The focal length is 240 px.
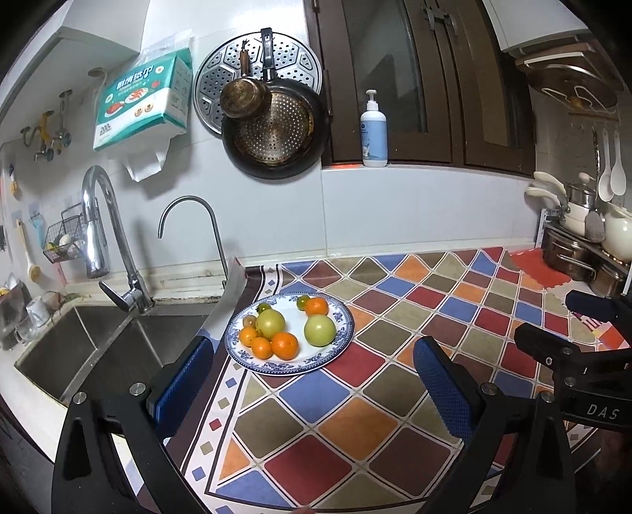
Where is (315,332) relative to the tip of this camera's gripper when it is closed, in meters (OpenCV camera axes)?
(0.003, 0.057, 0.211)

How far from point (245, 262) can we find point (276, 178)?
211 mm

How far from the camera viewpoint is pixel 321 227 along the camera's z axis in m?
0.541

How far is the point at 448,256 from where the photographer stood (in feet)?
1.740

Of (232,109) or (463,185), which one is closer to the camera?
(232,109)

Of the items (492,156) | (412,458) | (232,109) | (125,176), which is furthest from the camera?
(492,156)

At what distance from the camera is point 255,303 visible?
461 mm

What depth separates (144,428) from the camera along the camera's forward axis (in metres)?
0.044

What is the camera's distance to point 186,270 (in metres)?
0.571

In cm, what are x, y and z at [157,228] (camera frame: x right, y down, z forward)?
(-40.2, -10.3, 52.8)

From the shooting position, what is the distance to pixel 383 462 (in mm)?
180

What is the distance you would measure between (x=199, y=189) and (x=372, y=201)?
395mm

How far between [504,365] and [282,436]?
32.1 cm

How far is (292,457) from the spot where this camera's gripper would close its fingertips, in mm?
176

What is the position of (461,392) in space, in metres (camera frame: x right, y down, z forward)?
(0.050, 0.042, 0.063)

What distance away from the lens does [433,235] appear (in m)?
0.550

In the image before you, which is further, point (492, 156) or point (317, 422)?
point (492, 156)

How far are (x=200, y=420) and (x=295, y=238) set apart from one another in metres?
0.418

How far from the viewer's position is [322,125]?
42.1 cm

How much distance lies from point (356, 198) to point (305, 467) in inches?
19.43

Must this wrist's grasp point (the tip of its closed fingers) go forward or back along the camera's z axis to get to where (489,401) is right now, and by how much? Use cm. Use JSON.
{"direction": "back", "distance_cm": 7.7}

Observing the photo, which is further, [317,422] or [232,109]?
[232,109]

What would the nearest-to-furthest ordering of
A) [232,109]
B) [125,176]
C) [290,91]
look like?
[232,109] → [290,91] → [125,176]

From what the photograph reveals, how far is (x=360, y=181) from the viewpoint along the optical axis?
49.6cm

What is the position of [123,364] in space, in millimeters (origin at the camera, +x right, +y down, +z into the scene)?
(-374, 187, 340)

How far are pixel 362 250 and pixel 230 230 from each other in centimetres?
31.0

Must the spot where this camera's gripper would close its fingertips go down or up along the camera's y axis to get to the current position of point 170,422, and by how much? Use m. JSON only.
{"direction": "down", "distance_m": 0.017}
